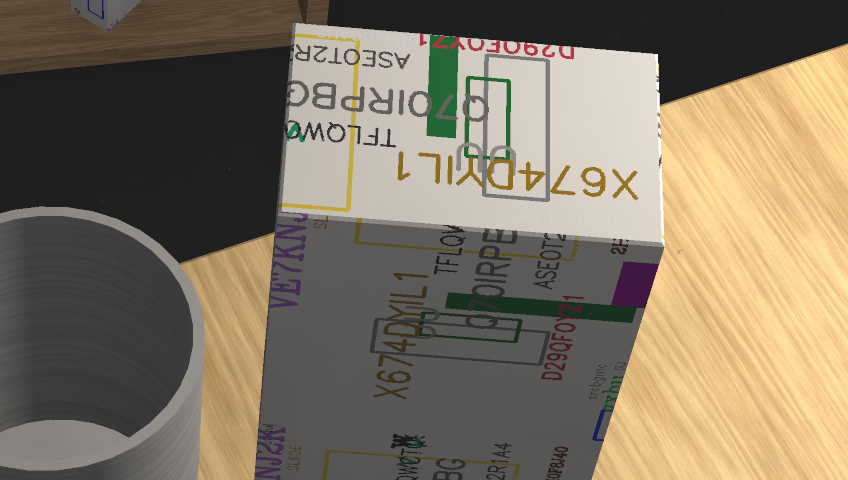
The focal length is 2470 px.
1. I'm trying to tell which is farther from the camera, point x=164, y=77 or point x=157, y=462.
point x=164, y=77
2. I'm trying to tell which is farther from the camera, point x=751, y=36 or point x=461, y=169.
point x=751, y=36
3. I'm trying to tell which is farther from the camera, point x=831, y=321 or point x=488, y=355.
point x=831, y=321
4. I'm trying to tell which is farther from the camera, point x=806, y=180 or the box located at x=456, y=256.
point x=806, y=180
5. distance from the box located at x=456, y=256 to point x=751, y=36, in cm?
148.2
6. Measure the straight-line distance from point x=157, y=462 to point x=461, y=169. In cm, please.
11.0
7. What is the distance between point x=164, y=77 and point x=831, y=321, measured point to point, in cm?
123.7
8. Based on this photo, what's the distance between point x=488, y=355 and point x=806, y=180, in cm?
21.4
